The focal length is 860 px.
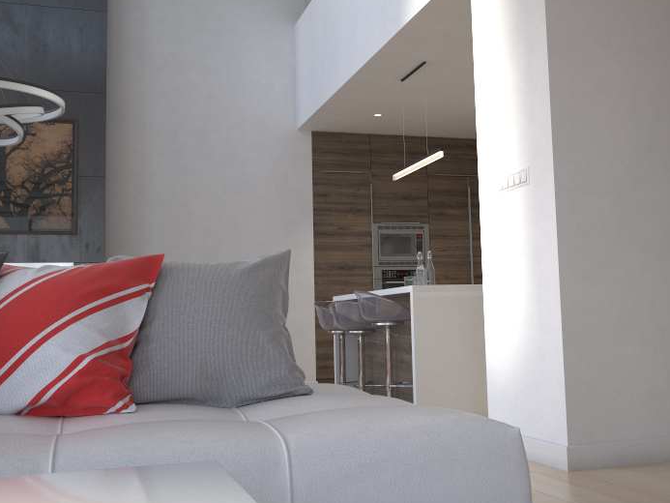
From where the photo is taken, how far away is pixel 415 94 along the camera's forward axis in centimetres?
704

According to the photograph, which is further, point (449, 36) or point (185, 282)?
point (449, 36)

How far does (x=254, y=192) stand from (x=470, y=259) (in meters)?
2.29

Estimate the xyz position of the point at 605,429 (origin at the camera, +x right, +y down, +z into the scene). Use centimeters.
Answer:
(114, 75, 356)

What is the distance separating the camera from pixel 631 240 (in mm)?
3679

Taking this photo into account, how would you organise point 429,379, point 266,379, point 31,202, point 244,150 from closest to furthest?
point 266,379 < point 429,379 < point 31,202 < point 244,150

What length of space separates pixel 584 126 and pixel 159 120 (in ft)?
16.8

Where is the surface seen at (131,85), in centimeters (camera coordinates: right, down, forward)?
(-186, -152, 793)

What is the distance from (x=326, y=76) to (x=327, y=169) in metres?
1.32

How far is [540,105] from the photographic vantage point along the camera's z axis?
3.71 meters

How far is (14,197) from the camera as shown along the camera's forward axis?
7.27m

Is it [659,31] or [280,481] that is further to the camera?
[659,31]

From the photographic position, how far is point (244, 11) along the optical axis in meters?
8.28

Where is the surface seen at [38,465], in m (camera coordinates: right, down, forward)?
(-0.51, 0.37, 1.53)

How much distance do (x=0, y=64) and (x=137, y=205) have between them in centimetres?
162

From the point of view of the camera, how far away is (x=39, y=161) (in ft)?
24.1

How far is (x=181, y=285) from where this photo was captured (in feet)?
7.70

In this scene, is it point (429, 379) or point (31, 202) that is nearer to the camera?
point (429, 379)

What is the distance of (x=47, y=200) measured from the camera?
7339mm

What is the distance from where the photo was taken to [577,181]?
3631 millimetres

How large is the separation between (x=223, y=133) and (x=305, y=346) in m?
2.14

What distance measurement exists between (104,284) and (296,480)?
0.87m

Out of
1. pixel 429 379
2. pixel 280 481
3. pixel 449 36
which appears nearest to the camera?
pixel 280 481
